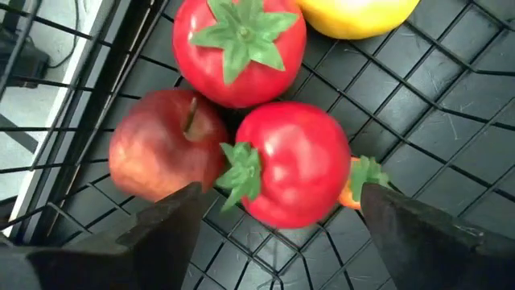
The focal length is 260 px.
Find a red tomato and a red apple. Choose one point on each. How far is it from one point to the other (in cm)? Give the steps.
Red tomato: pixel (293, 165), depth: about 12.0 cm
Red apple: pixel (164, 153), depth: about 13.3 cm
Difference across the image: about 6.4 cm
Depth difference = 13.3 - 12.0 = 1.3 cm
Straight-line distance = sqrt(difference across the image^2 + depth difference^2) = sqrt(6.4^2 + 1.3^2) = 6.5 cm
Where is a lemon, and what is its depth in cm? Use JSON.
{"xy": [355, 15], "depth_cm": 13.2}
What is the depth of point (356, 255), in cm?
18.7
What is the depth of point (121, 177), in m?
0.137
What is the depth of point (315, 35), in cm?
17.2
